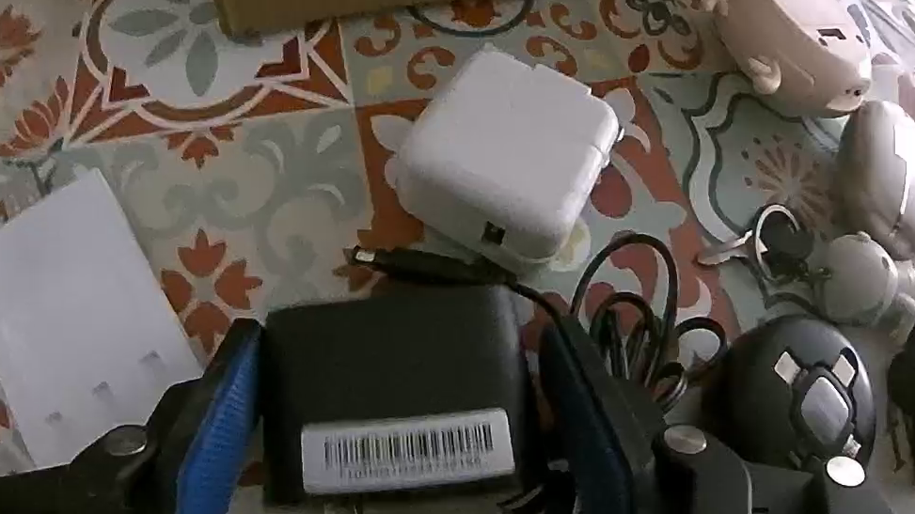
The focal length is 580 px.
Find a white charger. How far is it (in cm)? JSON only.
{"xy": [501, 162], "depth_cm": 12.8}
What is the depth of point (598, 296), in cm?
14.3
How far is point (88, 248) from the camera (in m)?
0.125
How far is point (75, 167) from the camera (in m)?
0.153
